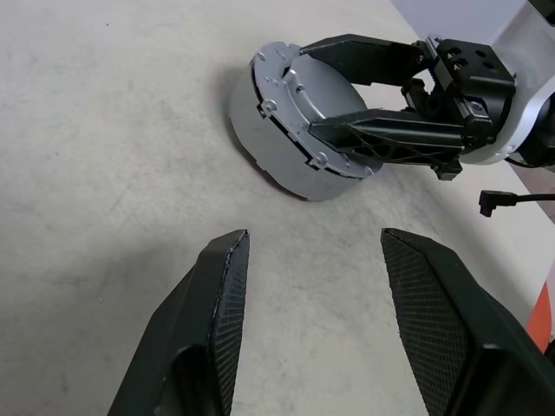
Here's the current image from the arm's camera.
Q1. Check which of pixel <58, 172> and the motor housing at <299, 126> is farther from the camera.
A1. I'd go with the motor housing at <299, 126>.

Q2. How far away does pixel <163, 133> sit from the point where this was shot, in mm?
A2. I'd estimate 167 mm.

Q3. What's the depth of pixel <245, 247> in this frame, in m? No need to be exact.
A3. 0.11 m from the camera.

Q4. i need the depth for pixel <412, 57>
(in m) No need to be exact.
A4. I'd estimate 0.19 m.

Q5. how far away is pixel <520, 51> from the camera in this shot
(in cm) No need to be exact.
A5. About 17 cm from the camera.

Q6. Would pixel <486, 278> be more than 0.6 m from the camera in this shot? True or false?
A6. False

